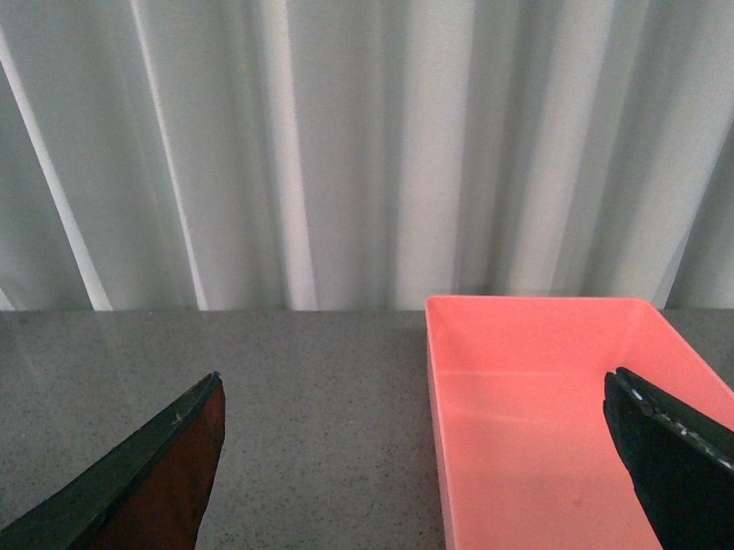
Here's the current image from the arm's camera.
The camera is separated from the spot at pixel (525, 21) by 506 millimeters.
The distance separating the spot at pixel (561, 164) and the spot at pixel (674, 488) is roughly 532 millimeters.
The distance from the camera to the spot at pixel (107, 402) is 514 millimeters.
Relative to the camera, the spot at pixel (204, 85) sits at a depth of 543 millimeters.
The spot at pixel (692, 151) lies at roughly 537 millimeters from the camera.
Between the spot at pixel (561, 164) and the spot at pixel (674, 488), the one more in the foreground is the spot at pixel (674, 488).
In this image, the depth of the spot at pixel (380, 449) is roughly 454 millimeters.
